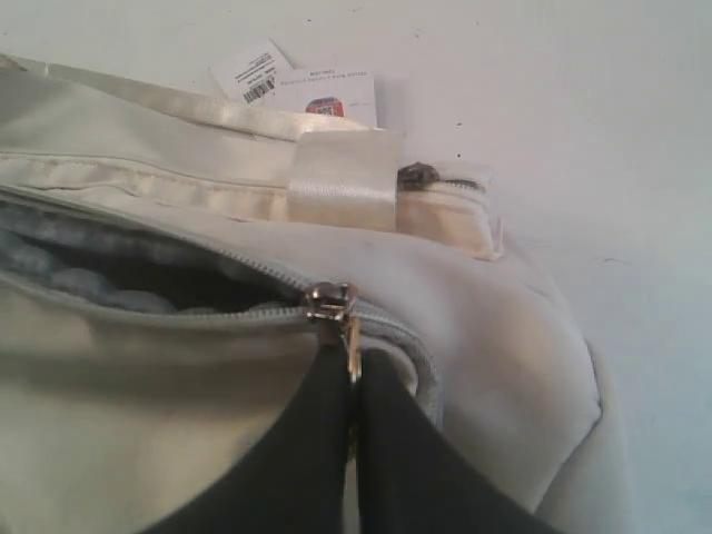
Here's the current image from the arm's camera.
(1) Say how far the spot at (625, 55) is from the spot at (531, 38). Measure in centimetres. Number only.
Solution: 6.0
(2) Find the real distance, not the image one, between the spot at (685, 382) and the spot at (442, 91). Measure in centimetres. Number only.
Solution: 21.9
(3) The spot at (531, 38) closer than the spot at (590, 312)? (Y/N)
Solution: N
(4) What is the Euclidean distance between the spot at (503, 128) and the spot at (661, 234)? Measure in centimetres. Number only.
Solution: 11.0
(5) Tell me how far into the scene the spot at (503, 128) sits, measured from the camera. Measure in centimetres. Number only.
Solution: 34.5
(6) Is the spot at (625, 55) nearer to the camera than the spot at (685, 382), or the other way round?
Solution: spot at (685, 382)
